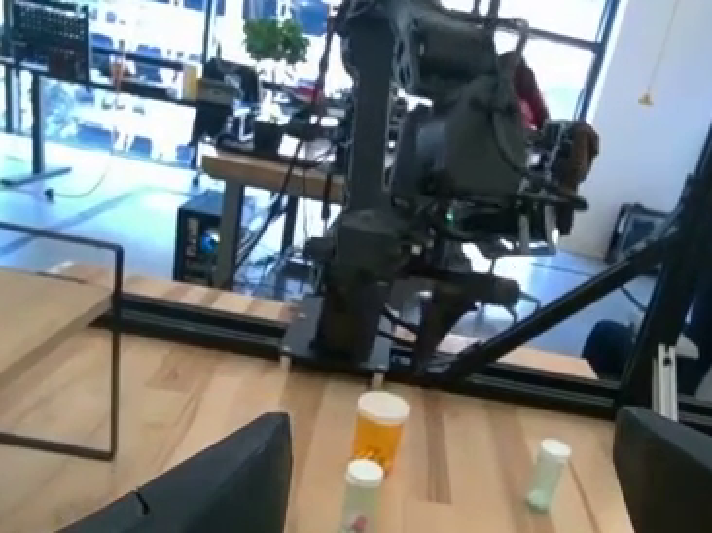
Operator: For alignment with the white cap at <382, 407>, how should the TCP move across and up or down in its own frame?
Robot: The gripper should go 0.9 inches left and 7.6 inches down.
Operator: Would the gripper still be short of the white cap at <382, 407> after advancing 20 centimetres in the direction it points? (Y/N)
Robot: Y
